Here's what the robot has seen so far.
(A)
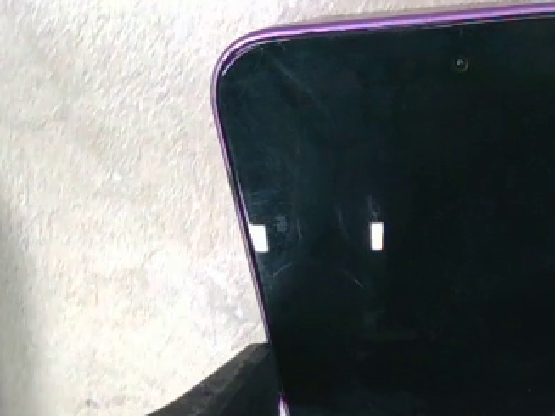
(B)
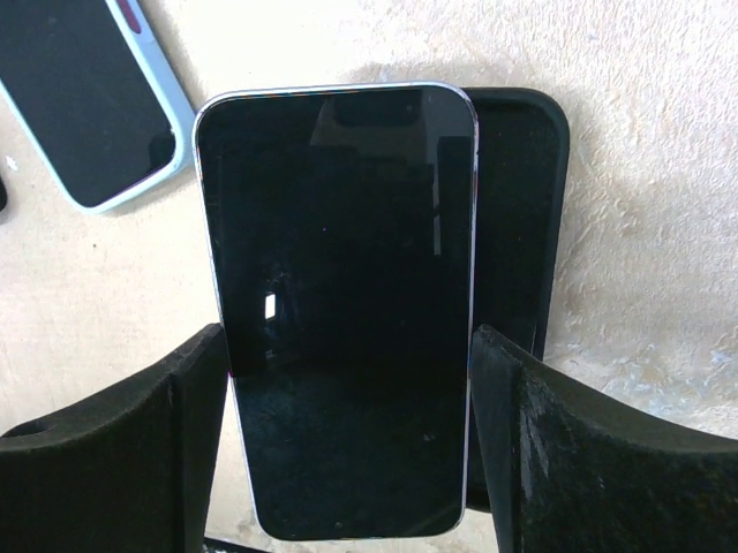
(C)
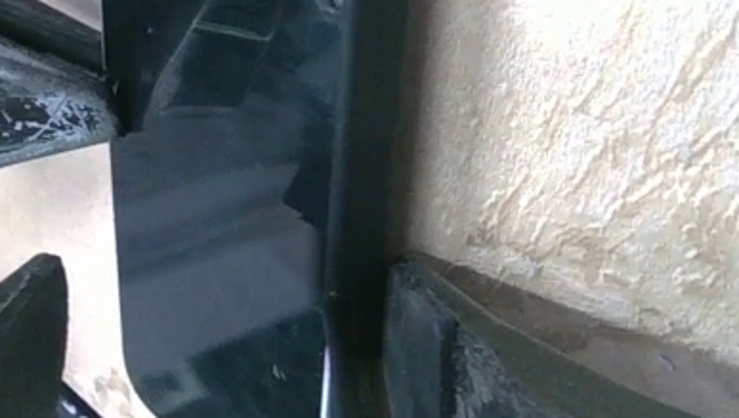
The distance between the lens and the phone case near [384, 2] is 12 cm.
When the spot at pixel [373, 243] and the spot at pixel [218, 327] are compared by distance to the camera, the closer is the spot at pixel [373, 243].
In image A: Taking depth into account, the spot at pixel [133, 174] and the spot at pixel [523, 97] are 8 cm apart.
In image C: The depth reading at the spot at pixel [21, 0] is 17 cm.
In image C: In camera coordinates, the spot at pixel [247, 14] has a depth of 13 cm.
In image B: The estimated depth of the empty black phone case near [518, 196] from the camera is 14 cm.
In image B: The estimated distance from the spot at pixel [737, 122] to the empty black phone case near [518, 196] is 5 cm.
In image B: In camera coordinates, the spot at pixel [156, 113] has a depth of 17 cm.
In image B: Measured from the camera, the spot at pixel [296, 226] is 13 cm away.
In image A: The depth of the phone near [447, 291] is 13 cm.
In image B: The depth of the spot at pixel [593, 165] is 14 cm.
